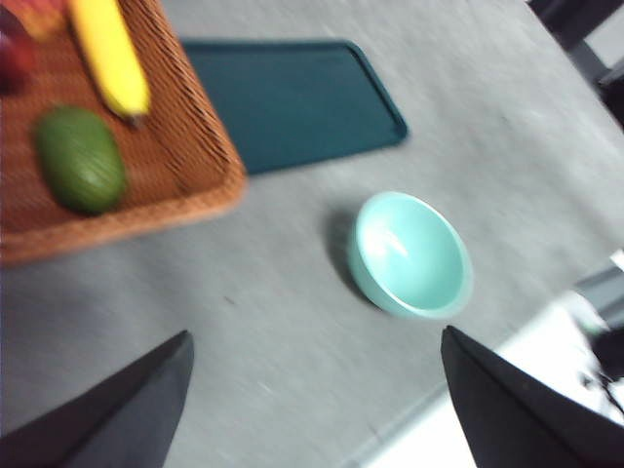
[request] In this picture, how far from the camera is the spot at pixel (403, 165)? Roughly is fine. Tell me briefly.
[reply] Looks like 21 inches.
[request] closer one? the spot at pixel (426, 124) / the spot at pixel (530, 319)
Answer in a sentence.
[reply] The spot at pixel (530, 319) is the nearer one.
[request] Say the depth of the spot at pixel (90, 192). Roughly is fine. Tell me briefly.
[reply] 12 inches from the camera.
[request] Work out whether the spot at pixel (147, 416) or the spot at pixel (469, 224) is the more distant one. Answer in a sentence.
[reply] The spot at pixel (469, 224) is the more distant one.
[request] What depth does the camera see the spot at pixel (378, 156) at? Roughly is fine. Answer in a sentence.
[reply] I'd estimate 21 inches.
